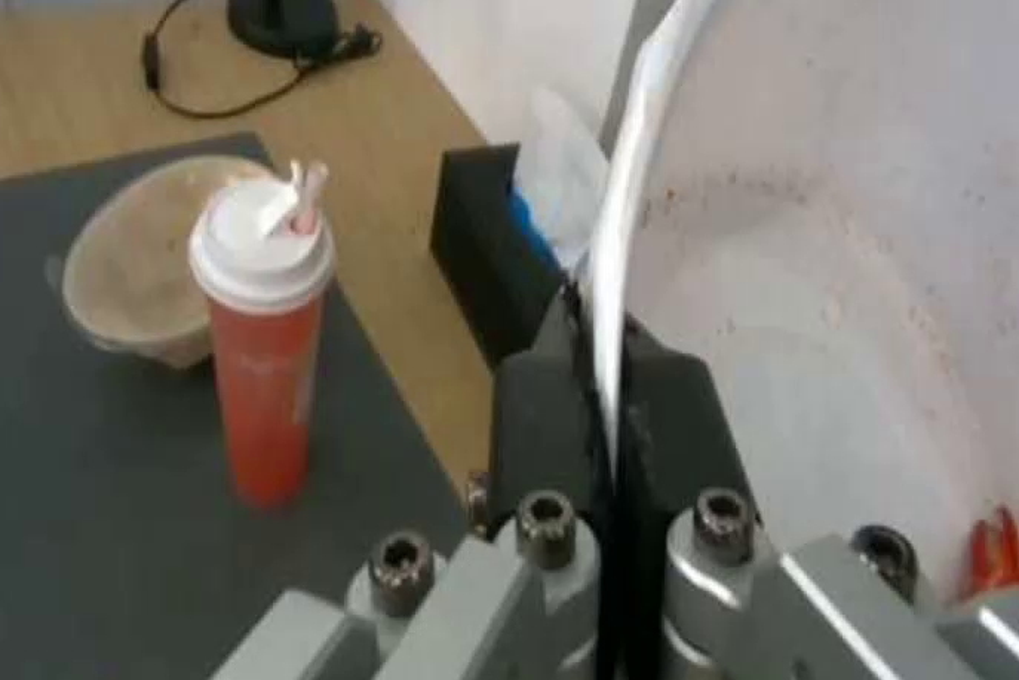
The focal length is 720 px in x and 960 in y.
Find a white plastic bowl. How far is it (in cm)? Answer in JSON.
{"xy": [939, 239], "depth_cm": 20.8}
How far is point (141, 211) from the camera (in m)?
0.641
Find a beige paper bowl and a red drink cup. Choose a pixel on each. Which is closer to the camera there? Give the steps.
Beige paper bowl: at (129, 275), depth ≈ 62.6 cm
Red drink cup: at (260, 348), depth ≈ 47.2 cm
Comparison: 47.2 < 62.6
Closer to the camera: red drink cup
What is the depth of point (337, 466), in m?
0.616
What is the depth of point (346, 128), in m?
0.898
